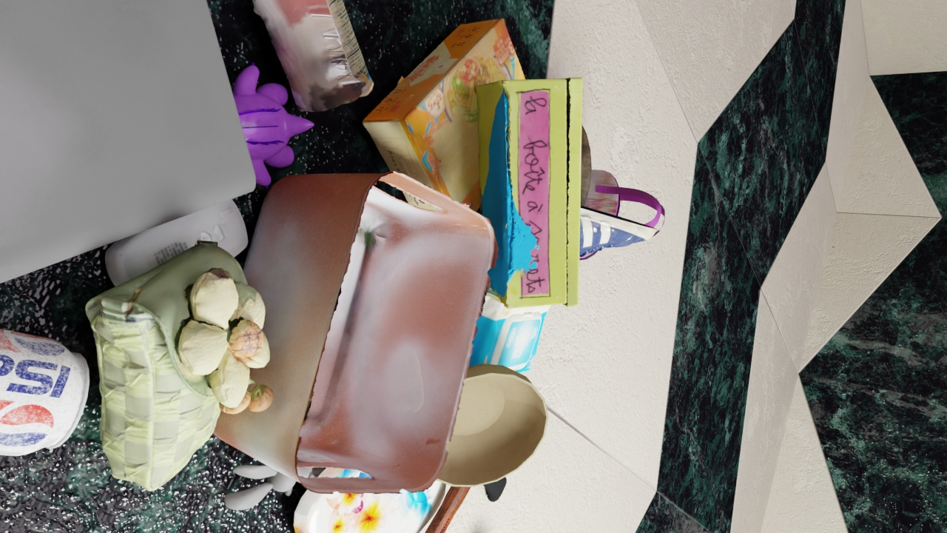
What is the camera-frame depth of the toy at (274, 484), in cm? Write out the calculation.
Edge pixels: (235, 473), (313, 473)
Physical size across the view ≈ 7.5 cm
Size in pixels = 313 - 235 = 78 px
Focal length ≈ 680 px
Distance = focal length * physical size / size in pixels = 680 * 7.5 / 78 = 65.4 cm
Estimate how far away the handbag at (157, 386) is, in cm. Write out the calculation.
Edge pixels: (198, 242), (148, 490)
Physical size across the view ≈ 18.7 cm
Size in pixels = sqrt((198 - 148)^2 + (490 - 242)^2) = 253 px
Distance = focal length * physical size / size in pixels = 680 * 18.7 / 253 = 50.3 cm
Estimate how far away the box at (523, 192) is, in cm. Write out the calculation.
Edge pixels: (529, 79), (529, 306)
Physical size across the view ≈ 23.0 cm
Size in pixels = 306 - 79 = 227 px
Distance = focal length * physical size / size in pixels = 680 * 23.0 / 227 = 68.9 cm
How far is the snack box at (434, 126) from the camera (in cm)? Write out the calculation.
Edge pixels: (497, 19), (437, 191)
Physical size across the view ≈ 20.3 cm
Size in pixels = sqrt((497 - 437)^2 + (191 - 19)^2) = 182 px
Distance = focal length * physical size / size in pixels = 680 * 20.3 / 182 = 75.8 cm
